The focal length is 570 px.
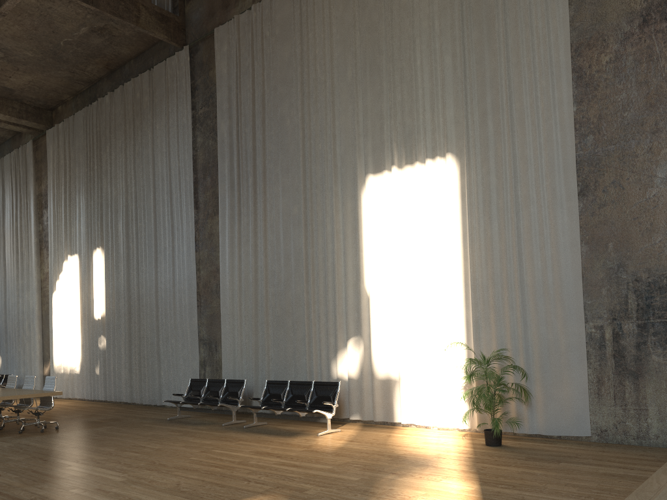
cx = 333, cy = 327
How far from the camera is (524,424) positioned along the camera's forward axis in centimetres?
833

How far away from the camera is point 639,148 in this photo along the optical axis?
7.50 meters

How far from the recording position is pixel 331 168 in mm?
10643

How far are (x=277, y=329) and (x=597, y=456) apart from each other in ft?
21.5

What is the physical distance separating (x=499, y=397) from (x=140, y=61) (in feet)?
42.7

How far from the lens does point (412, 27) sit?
31.3 ft

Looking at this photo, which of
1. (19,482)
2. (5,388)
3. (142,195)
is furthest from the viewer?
(142,195)

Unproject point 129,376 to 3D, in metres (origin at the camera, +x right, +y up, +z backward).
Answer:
(-5.40, -1.31, -15.19)

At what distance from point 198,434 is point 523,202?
6409 mm

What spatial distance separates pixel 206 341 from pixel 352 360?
453 cm

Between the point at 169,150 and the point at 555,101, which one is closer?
the point at 555,101

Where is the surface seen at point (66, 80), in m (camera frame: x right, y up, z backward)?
(-7.73, 7.16, -16.59)

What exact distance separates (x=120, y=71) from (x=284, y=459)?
43.9ft

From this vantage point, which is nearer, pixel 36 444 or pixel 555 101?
pixel 555 101

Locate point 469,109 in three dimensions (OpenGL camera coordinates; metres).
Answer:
(2.13, 3.39, -8.92)

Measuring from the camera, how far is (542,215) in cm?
815

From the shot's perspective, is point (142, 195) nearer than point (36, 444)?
No

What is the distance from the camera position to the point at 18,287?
65.5 feet

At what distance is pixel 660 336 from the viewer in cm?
735

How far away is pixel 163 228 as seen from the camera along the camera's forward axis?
14.3 meters

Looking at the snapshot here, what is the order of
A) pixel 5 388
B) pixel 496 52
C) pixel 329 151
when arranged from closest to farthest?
pixel 496 52, pixel 329 151, pixel 5 388

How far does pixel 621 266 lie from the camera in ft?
25.1

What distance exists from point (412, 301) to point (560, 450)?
3388 millimetres
